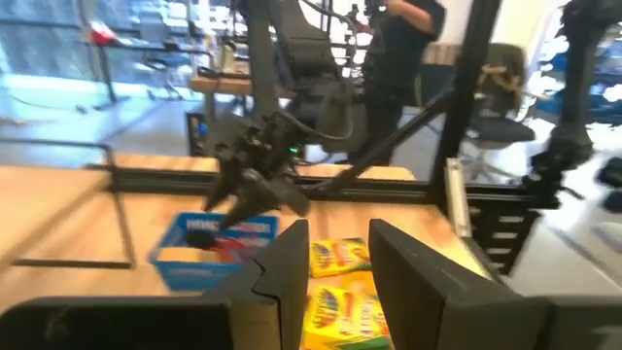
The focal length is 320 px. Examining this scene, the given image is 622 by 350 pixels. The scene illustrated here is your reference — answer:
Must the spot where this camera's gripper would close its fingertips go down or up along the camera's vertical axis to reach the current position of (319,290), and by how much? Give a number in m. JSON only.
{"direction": "down", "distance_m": 0.120}

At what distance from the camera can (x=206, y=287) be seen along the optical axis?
39.9 cm

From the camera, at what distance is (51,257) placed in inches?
17.52

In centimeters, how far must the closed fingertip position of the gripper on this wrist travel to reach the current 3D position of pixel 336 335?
26.8

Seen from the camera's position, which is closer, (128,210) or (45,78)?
(128,210)

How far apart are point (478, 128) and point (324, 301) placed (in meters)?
2.573

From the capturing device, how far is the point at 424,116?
0.579 meters

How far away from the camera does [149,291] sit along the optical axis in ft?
1.318

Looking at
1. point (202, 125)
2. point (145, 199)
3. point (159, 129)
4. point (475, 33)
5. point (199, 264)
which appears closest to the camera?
point (199, 264)

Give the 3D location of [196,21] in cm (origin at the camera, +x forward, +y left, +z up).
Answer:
(387.1, 143.8, 193.3)

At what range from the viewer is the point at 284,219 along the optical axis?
0.575 meters

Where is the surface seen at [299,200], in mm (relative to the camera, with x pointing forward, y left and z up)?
(355, 15, -26)

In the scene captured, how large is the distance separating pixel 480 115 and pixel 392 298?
3.091 m

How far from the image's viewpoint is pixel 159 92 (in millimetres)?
4181

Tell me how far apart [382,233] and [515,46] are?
3.209 m

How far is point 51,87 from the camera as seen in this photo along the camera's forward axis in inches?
163.77

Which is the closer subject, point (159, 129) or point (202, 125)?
point (202, 125)

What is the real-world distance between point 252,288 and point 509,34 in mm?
4891

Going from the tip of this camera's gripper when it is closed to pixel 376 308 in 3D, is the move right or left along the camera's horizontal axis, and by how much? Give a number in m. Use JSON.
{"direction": "right", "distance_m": 0.065}

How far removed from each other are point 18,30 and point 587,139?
223.20 inches

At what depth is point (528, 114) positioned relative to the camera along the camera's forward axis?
9.284ft

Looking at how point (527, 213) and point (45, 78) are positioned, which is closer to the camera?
point (527, 213)

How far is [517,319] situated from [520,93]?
3.161 meters

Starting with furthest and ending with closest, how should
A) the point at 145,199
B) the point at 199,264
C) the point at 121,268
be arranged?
the point at 145,199, the point at 121,268, the point at 199,264

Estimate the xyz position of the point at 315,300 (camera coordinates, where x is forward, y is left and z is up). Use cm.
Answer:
(37.2, -0.3, -14.5)

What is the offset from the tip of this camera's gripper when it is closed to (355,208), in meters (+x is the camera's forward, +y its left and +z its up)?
(0.514, -0.074, -0.042)

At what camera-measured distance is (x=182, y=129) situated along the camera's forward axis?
3373mm
